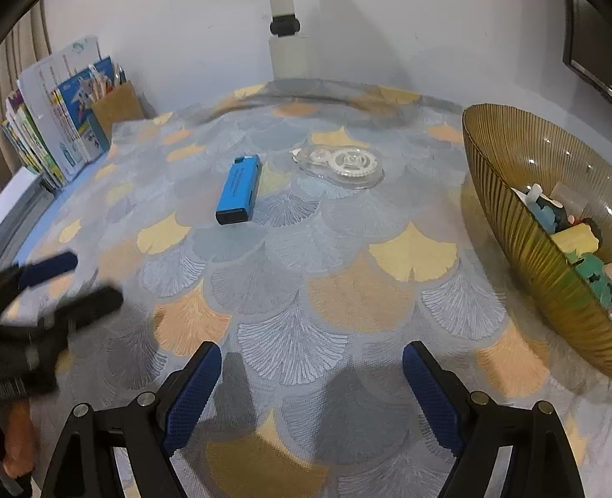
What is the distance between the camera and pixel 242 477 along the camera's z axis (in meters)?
0.081

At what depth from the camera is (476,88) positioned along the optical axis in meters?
0.261

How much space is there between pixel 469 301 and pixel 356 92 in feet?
0.878

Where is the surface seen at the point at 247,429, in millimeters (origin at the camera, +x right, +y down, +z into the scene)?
(-28, 83, 97)

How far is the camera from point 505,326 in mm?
111

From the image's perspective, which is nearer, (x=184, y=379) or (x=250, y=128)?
(x=184, y=379)

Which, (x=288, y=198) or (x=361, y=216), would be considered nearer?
(x=361, y=216)

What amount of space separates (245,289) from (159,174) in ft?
0.686

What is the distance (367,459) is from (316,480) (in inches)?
0.97

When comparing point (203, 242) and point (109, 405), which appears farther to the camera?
point (203, 242)

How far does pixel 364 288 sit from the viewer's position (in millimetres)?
140

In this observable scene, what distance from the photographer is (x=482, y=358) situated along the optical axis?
104 millimetres

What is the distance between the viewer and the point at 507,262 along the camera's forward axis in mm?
137

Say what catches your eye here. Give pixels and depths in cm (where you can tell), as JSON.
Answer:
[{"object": "ribbed amber glass bowl", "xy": [517, 212]}, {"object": "clear correction tape dispenser", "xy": [341, 164]}, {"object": "brown pen holder", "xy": [116, 107], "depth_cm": 33.9}, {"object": "black fitting", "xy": [284, 23]}]

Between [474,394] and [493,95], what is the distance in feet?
1.324

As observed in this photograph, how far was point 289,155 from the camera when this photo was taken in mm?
230

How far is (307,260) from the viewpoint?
15.6cm

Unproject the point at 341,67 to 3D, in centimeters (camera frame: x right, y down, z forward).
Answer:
(5.0, -26.9, 31.0)
